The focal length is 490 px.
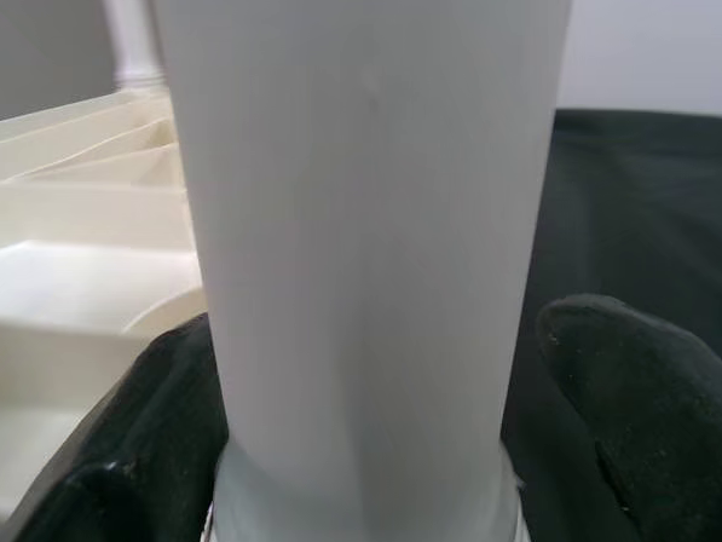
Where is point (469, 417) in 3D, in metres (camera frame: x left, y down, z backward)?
(-0.014, 0.019, -0.064)

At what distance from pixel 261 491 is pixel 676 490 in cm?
5.4

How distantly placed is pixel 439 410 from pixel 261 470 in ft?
0.082

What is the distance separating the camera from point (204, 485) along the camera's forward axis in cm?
6.6

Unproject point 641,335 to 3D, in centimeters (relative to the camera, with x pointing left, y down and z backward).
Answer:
(-4.1, 1.0, -7.2)

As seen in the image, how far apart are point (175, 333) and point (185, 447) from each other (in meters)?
0.017

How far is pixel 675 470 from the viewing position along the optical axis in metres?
0.063

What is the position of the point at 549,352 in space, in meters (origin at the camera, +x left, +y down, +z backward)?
(-0.036, 0.015, -0.093)

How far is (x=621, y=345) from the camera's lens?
0.245 ft

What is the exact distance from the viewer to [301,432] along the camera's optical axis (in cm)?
6.1

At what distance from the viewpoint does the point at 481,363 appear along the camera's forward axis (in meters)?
0.064

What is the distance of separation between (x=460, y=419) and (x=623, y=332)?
32mm

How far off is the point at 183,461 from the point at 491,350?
1.66 inches

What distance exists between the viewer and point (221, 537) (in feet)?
0.225

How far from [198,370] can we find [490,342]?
39 mm

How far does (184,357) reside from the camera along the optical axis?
2.67 inches

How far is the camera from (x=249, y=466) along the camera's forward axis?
0.066 metres

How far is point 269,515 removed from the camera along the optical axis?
65 mm
